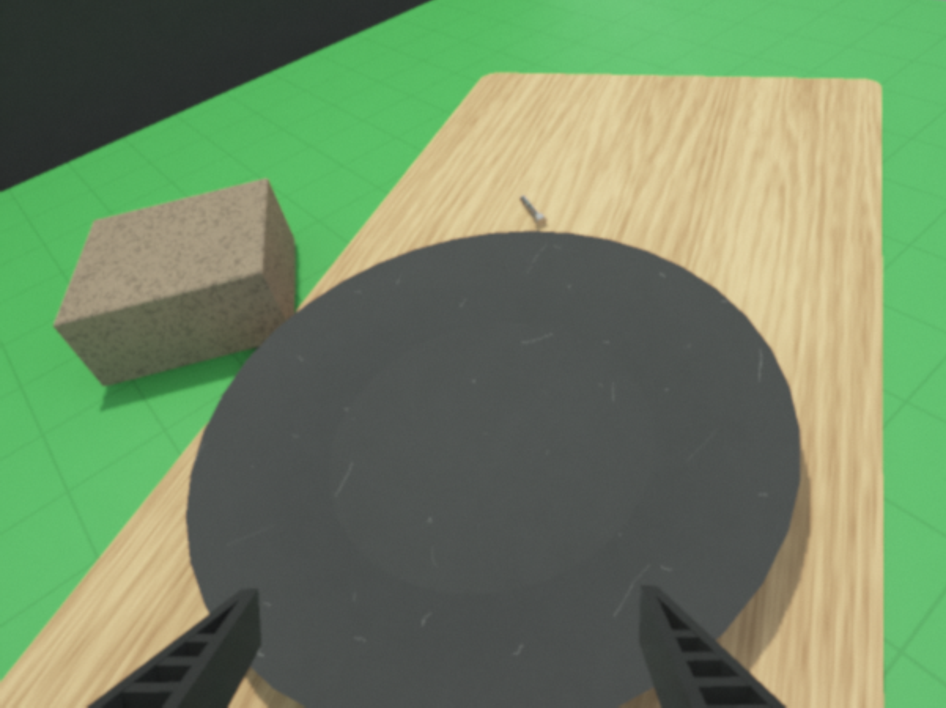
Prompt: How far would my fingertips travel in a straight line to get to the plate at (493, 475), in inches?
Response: Distance from the claw tips to the plate at (493, 475) is estimated at 4.3 in.

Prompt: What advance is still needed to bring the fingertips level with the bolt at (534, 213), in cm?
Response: Only counting the approach direction, the bolt at (534, 213) is forward of the fingertip plane by 24.1 cm.

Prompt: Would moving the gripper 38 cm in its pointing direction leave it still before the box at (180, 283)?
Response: No

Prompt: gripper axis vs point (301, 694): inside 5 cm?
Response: No

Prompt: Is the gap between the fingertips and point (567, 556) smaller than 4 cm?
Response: No

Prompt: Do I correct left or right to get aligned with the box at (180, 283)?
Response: Aligning the TCP with the box at (180, 283) requires a shift to the left.

